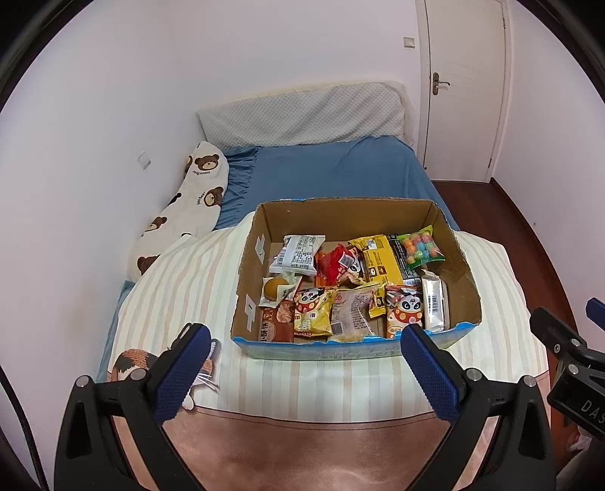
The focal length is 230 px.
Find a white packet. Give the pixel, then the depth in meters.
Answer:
(298, 259), 0.396 meters

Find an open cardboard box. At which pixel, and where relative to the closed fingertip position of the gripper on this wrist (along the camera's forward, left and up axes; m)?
(459, 272), offset (0.179, -0.250, 0.004)

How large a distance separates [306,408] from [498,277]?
45.5cm

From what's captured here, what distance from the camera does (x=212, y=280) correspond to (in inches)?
16.94

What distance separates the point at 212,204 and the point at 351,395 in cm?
115.7

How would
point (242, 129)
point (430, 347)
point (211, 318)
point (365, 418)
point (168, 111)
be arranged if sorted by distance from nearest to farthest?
point (430, 347), point (365, 418), point (211, 318), point (168, 111), point (242, 129)

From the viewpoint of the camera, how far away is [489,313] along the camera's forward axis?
323 mm

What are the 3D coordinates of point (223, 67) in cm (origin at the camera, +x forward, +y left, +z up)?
(117.0, 55.5, 130.4)

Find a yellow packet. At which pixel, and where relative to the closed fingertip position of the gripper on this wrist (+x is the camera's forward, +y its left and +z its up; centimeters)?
[378, 260], offset (25.7, -13.1, 2.3)

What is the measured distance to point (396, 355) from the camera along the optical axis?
31.8 cm

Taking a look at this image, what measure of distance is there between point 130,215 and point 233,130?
1.003m

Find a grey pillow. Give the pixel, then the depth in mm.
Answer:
[302,117], 1438 mm

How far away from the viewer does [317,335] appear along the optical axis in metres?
0.331

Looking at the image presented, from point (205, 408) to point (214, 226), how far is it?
3.136ft

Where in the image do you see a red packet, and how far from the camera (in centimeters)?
(335, 264), 36.2 centimeters

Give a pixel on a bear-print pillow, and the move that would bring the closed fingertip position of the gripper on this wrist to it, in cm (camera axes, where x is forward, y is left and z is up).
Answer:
[188, 211], offset (98.7, 60.1, 25.8)

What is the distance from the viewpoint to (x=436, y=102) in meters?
1.265

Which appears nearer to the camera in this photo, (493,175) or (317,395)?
(317,395)

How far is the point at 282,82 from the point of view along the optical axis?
50.97 inches

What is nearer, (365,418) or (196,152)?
(365,418)

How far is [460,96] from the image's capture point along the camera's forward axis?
3.817 ft

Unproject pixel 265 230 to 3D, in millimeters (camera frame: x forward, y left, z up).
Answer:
(443, 72, 43)

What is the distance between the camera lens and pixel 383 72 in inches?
46.17
